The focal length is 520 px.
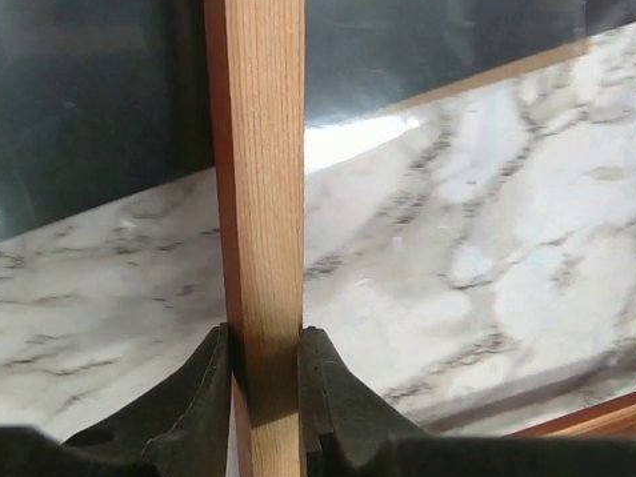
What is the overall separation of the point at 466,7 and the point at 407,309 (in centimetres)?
10.0

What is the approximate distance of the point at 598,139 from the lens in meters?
0.192

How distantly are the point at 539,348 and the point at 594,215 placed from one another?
0.214 ft

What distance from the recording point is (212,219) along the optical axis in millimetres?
145

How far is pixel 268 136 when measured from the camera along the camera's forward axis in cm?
11.7

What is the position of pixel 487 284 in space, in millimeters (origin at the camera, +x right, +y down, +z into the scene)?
(65, 18, 203)

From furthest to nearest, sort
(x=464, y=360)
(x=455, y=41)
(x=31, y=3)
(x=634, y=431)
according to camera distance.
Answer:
(x=634, y=431), (x=464, y=360), (x=455, y=41), (x=31, y=3)

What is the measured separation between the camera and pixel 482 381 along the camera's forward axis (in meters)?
0.231

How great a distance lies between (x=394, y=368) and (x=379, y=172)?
8.4cm

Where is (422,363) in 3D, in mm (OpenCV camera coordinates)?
(42, 50, 209)

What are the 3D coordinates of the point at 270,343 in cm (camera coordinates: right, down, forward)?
(-1.2, 2.7, 13.1)

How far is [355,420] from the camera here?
80 millimetres

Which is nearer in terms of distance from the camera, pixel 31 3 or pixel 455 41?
pixel 31 3

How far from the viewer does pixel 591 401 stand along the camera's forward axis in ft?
0.917

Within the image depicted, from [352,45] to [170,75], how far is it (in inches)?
1.83

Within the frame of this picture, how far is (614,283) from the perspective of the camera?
0.774ft

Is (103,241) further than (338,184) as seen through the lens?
No

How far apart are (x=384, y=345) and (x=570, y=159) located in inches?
3.70

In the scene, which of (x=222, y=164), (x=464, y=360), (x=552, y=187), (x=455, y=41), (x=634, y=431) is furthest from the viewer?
(x=634, y=431)

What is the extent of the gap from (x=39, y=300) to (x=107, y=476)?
0.354ft

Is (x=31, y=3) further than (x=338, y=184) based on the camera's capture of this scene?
No

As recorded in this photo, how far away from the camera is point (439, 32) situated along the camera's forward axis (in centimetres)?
14.5

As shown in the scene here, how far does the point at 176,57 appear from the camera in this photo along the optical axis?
0.396ft
